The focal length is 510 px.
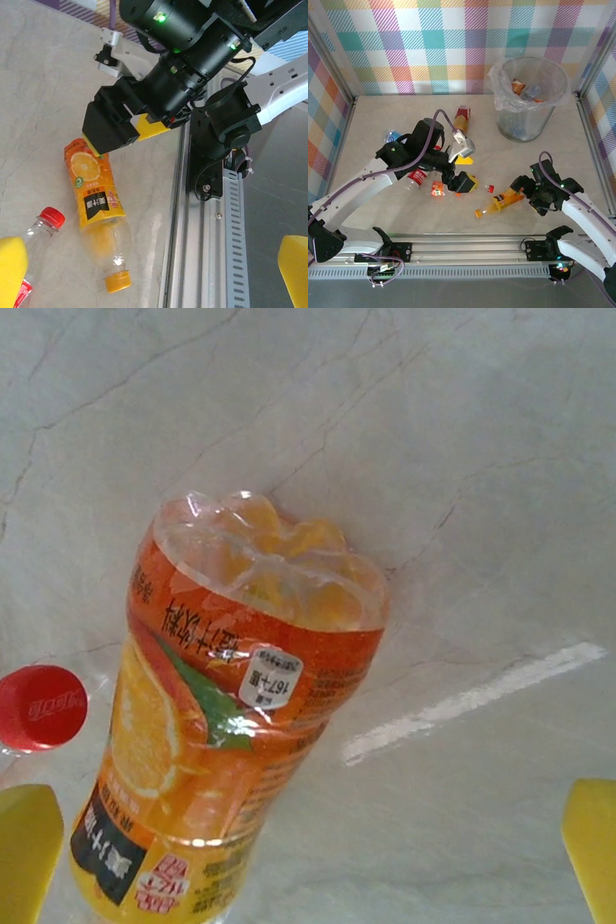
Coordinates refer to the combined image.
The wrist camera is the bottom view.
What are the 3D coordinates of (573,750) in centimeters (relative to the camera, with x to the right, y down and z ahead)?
(7.5, 3.8, 14.2)

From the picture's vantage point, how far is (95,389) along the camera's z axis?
0.523 ft

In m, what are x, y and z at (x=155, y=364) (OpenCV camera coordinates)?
(-0.046, -0.075, 0.149)

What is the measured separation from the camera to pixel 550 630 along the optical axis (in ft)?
0.436

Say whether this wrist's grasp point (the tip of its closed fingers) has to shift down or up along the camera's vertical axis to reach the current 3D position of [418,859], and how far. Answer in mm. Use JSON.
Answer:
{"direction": "down", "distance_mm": 51}

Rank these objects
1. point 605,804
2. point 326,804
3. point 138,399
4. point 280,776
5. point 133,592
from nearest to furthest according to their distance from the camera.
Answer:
point 605,804 < point 133,592 < point 280,776 < point 138,399 < point 326,804

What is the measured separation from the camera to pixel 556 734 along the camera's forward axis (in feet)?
0.467

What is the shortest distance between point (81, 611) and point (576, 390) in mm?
179

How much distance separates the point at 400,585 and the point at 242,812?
0.247 feet

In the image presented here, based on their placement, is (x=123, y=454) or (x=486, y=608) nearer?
(x=486, y=608)

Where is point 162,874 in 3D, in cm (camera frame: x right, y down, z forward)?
(-4.1, 7.3, 14.1)

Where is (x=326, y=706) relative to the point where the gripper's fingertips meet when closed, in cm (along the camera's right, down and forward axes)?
(0.4, -1.5, 2.2)

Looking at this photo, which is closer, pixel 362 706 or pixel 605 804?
pixel 605 804

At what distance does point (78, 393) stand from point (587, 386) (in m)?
0.147

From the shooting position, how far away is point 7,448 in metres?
0.183

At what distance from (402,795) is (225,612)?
106mm

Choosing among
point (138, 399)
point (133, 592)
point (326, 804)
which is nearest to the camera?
point (133, 592)

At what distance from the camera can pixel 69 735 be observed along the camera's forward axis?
0.179m

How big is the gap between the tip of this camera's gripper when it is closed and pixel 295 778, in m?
0.097

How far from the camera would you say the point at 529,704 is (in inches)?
5.60

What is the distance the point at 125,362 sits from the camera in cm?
15.2

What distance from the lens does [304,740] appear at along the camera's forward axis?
4.86 inches

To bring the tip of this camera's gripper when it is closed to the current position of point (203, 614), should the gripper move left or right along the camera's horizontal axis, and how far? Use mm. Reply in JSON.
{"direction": "left", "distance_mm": 21}

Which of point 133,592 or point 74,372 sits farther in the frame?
point 74,372

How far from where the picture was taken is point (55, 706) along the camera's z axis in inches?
6.94

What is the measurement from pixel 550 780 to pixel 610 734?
2.2cm
